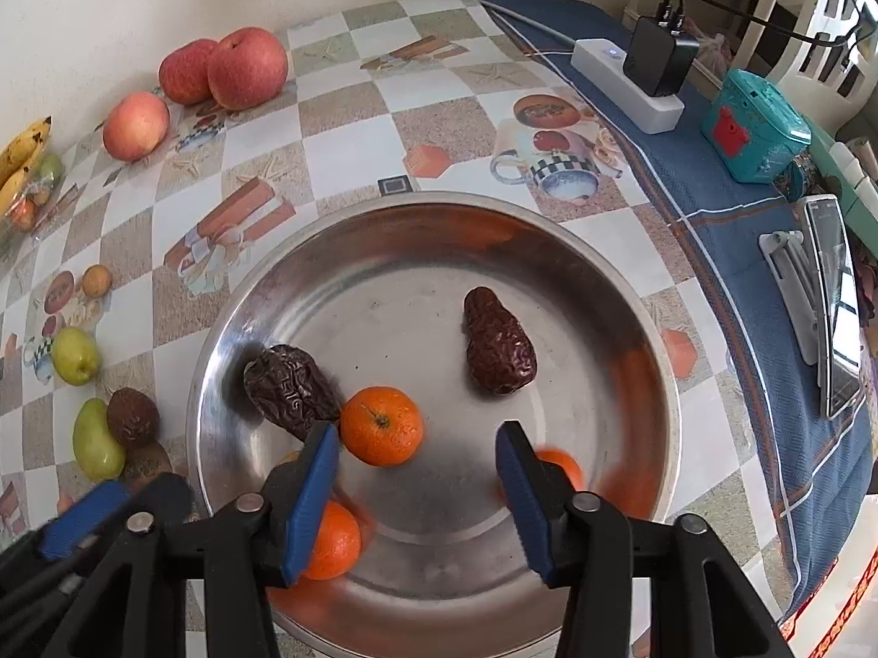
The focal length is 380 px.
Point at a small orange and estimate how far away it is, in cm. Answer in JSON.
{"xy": [379, 420], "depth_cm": 15.4}
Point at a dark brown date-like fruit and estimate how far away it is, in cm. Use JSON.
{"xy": [500, 350], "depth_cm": 15.7}
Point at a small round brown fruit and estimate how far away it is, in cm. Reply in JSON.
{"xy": [97, 277], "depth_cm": 20.6}
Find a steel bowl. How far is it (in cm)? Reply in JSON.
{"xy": [441, 596], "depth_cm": 15.0}
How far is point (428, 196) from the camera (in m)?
0.186
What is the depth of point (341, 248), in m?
0.191
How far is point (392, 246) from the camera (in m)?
0.198
